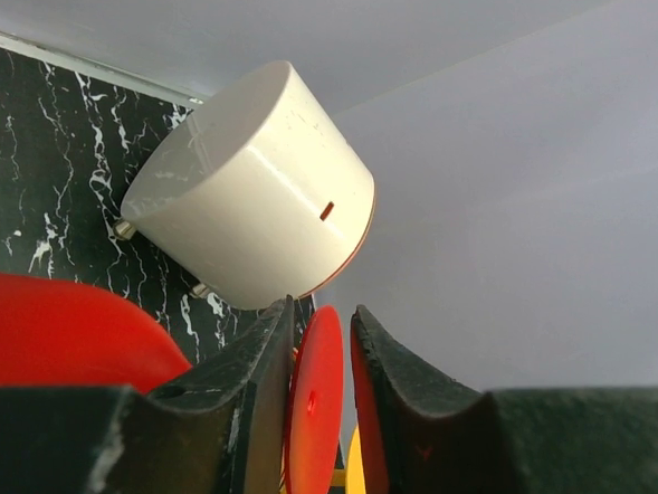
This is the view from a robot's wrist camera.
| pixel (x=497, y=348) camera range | 26.5 in |
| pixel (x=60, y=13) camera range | 18.0 in |
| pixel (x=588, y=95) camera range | 24.1 in |
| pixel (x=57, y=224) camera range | 17.6 in |
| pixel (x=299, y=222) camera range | 16.6 in |
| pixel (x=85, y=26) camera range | 19.0 in |
